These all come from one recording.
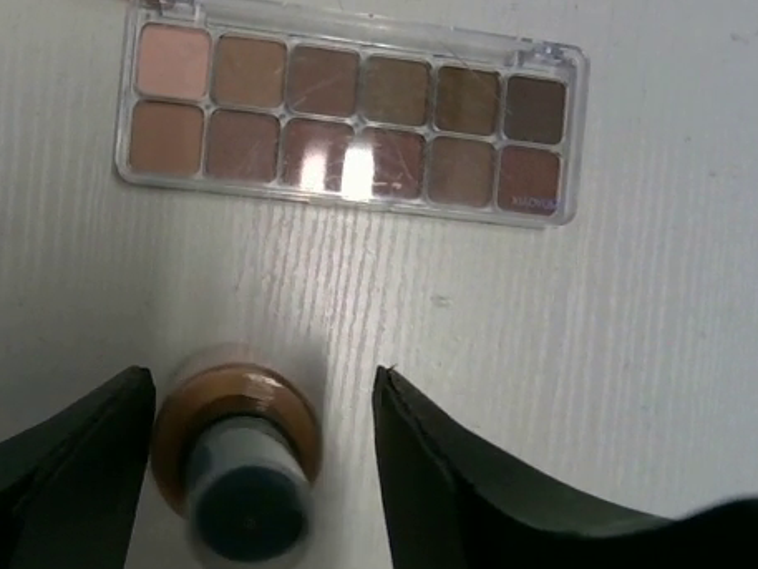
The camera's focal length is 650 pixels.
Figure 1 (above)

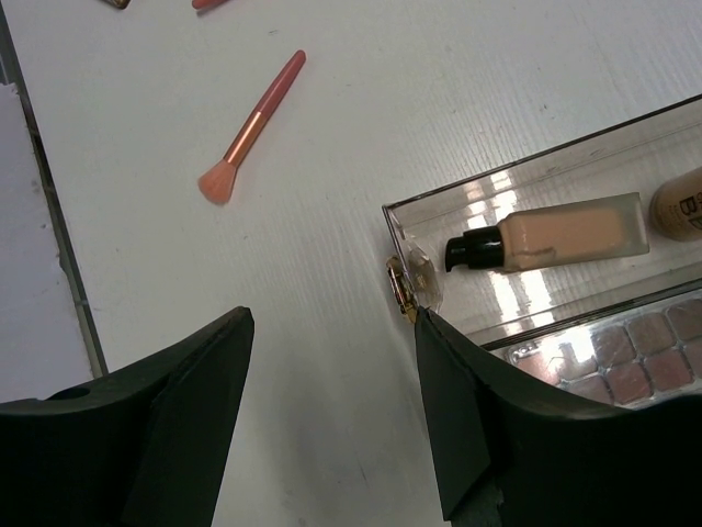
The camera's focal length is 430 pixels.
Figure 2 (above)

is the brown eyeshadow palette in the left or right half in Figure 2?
right
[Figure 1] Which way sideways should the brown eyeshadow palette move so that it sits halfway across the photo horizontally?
right
